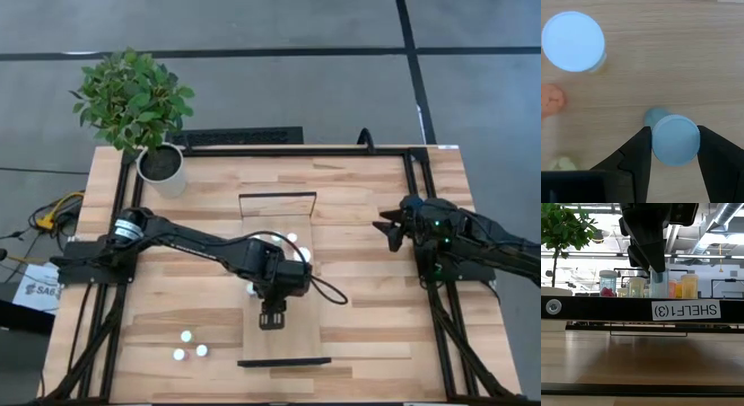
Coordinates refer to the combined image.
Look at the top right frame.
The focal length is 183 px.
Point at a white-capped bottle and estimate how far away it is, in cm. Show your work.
Location: (573, 41)
Endpoints: (573, 11), (573, 71)
Apparent span = 71 - 11 = 60 px
True span ≈ 2.5 cm
Depth = focal length · true span / apparent span = 183 · 2.5 / 60 = 7.6 cm
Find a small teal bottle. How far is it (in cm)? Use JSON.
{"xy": [675, 140], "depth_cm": 9.4}
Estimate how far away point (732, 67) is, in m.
0.16
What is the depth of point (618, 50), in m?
0.14
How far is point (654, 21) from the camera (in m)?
0.14
